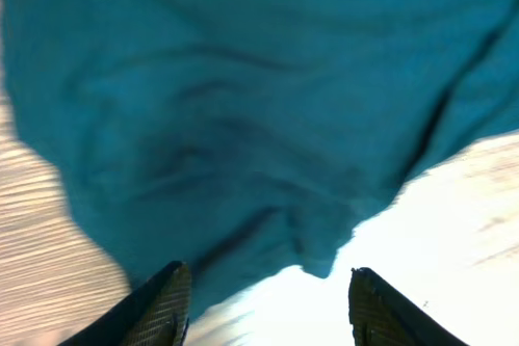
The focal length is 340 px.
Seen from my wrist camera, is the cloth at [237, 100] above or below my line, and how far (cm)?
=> up 1.3
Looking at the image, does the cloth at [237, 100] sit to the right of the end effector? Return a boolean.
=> False
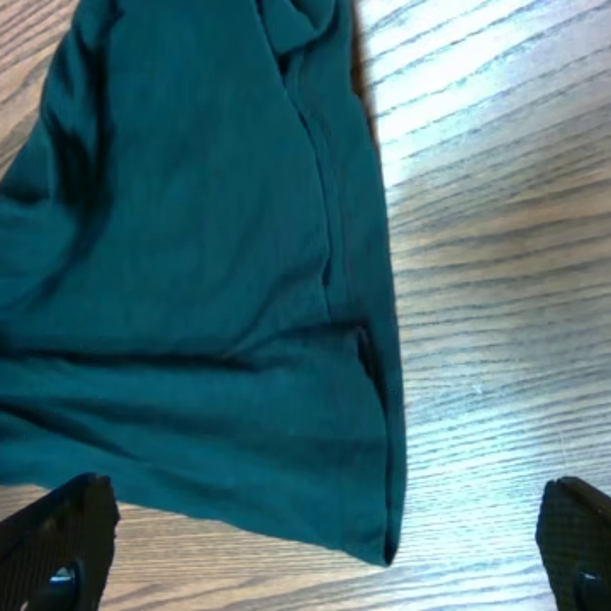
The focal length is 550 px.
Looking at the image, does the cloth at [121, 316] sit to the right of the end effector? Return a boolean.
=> False
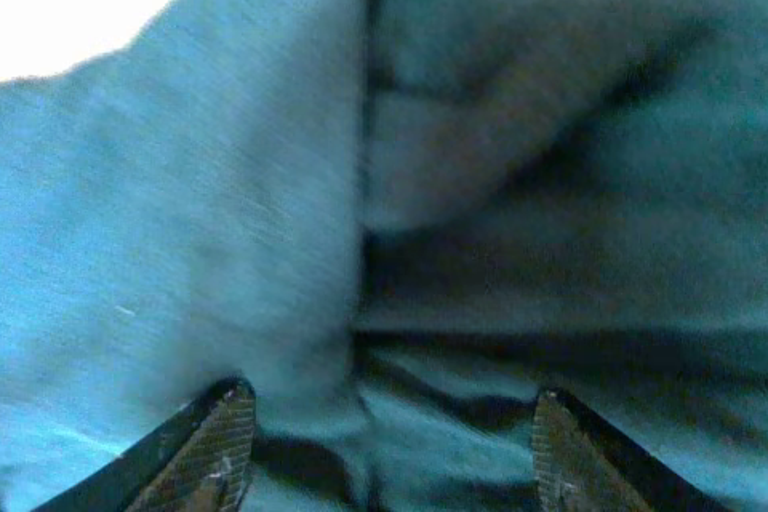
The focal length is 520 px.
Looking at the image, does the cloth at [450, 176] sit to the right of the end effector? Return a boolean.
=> True
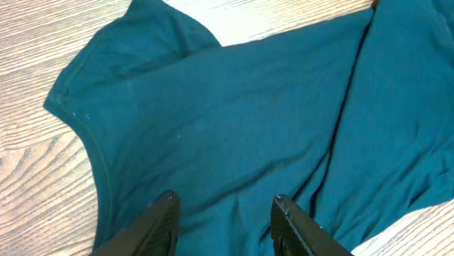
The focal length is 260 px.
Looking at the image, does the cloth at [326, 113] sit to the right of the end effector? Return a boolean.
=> True
